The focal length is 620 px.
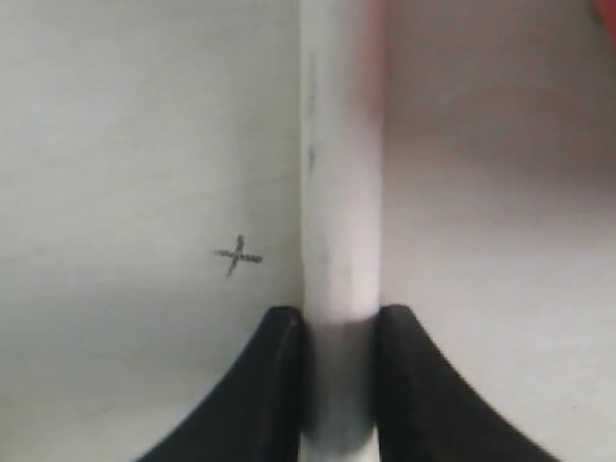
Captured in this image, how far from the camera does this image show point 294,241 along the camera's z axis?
12.0cm

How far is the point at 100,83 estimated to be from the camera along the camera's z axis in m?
0.117

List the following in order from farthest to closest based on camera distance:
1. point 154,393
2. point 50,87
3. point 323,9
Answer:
point 154,393 → point 50,87 → point 323,9

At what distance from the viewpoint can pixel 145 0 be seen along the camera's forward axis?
0.110 metres

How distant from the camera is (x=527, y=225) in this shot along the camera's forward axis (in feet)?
0.389

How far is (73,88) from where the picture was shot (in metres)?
0.119

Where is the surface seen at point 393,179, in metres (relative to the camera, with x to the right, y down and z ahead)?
(0.017, -0.010, 0.119)

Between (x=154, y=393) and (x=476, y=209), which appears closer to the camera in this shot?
(x=476, y=209)

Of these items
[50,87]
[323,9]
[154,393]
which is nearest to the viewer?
[323,9]

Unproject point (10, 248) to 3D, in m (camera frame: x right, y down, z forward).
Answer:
(-0.062, 0.003, 0.133)

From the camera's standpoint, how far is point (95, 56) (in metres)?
0.115

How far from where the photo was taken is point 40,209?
13.0cm

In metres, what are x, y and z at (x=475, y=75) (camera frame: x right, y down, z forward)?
(0.031, -0.028, 0.110)

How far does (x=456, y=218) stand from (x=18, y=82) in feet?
0.293

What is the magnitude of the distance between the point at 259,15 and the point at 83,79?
0.037 meters

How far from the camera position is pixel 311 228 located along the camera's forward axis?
4.41 inches

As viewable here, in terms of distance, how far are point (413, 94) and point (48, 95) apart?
0.230 feet

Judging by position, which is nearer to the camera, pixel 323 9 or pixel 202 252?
pixel 323 9

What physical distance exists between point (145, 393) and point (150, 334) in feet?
0.047

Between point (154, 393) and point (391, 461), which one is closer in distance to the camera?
point (391, 461)

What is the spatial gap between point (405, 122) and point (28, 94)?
0.073 metres

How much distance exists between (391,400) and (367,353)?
1.6cm

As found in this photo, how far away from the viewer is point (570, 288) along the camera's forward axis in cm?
12.2
